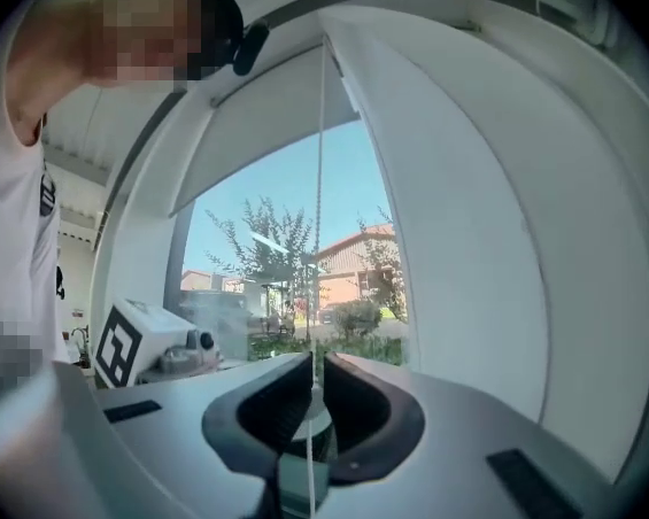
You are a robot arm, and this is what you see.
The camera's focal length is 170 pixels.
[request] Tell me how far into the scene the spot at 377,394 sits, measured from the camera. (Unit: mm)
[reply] 59mm
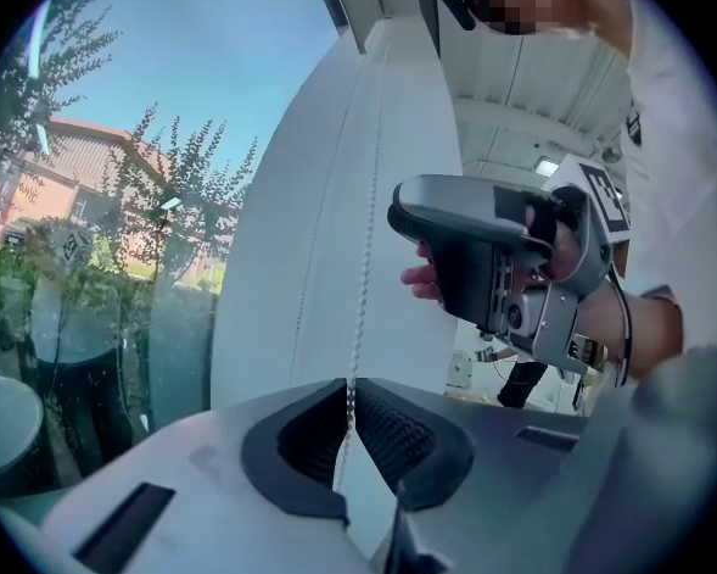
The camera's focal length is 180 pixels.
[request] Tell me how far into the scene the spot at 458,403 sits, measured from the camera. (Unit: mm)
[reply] 65mm
